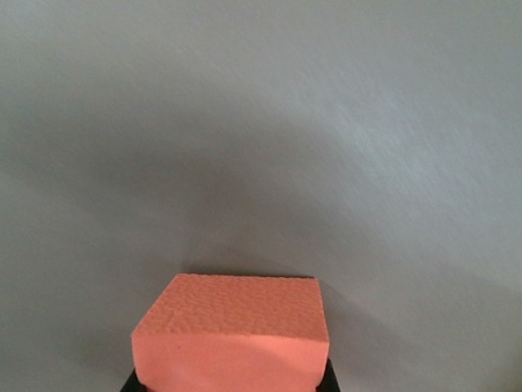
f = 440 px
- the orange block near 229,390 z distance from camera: 125 mm
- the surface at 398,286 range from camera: 182 mm
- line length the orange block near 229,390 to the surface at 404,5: 150 mm
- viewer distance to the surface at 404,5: 170 mm
